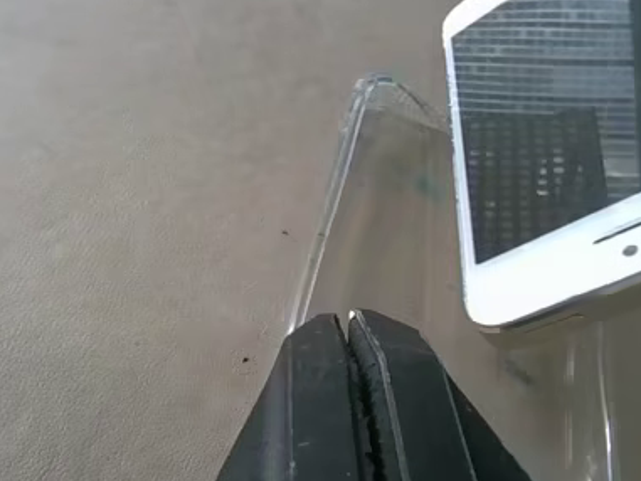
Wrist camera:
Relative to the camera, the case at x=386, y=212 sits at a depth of 5.6 in.
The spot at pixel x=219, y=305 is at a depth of 4.6 in.
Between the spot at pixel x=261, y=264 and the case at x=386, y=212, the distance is 1.3 in.
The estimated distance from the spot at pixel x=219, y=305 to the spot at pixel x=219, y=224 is 0.8 in.
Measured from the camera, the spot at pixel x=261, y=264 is 4.9 in away.
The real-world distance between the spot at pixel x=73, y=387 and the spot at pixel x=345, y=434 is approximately 2.2 in.
